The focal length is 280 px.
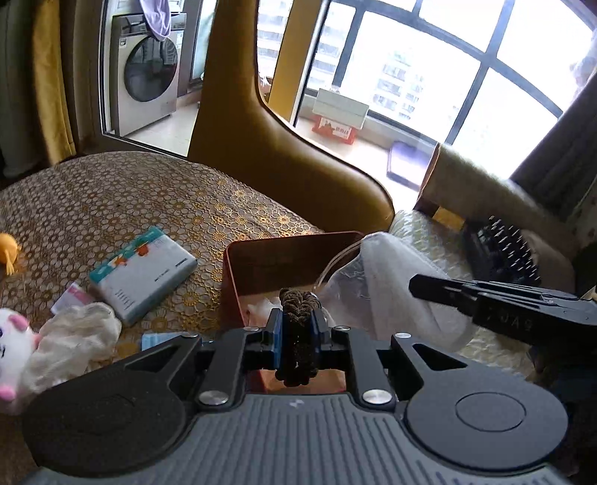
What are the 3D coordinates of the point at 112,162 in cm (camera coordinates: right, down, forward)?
(-36.3, -17.1, 44.8)

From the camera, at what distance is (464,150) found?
2046mm

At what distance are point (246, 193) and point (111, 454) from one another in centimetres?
45.3

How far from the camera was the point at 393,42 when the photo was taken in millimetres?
1679

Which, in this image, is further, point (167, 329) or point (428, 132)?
point (428, 132)

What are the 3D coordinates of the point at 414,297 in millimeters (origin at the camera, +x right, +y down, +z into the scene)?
(89, 36, 193)

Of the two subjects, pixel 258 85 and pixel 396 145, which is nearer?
pixel 258 85

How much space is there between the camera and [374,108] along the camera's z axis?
2.127 meters

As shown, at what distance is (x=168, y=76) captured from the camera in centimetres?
154.9

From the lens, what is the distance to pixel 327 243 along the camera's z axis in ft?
1.136

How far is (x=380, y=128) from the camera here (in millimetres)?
2132

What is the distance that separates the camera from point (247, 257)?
0.312 meters

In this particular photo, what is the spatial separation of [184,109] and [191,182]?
1964 mm

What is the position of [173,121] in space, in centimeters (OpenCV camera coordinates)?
(-91.0, -95.4, 179.4)

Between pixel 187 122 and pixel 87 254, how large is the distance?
6.112ft

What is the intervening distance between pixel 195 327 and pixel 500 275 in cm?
54.7

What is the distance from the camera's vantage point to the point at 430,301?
18.2cm

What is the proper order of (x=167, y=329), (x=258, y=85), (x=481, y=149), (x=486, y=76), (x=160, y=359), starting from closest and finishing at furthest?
1. (x=160, y=359)
2. (x=167, y=329)
3. (x=258, y=85)
4. (x=486, y=76)
5. (x=481, y=149)

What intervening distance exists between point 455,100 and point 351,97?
35.85 inches

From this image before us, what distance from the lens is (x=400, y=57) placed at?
5.727 ft

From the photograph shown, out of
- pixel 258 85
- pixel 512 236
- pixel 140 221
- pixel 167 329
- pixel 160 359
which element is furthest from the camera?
pixel 258 85
